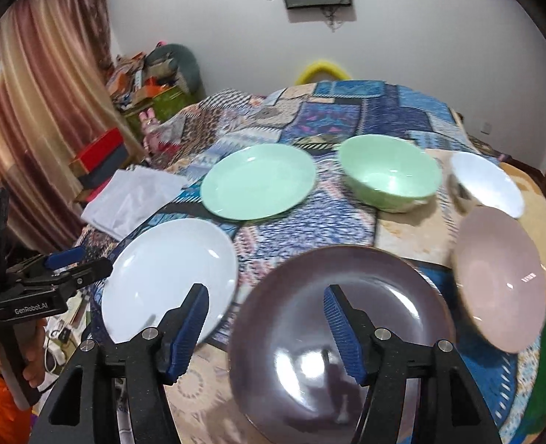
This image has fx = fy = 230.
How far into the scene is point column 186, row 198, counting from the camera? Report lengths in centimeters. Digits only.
37.2

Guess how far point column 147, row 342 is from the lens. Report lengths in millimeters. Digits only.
63

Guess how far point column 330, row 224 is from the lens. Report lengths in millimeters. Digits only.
249

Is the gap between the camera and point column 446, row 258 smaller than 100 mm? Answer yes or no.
No.

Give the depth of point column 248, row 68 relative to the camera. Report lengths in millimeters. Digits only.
1329

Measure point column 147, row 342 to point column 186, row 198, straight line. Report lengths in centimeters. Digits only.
33.7

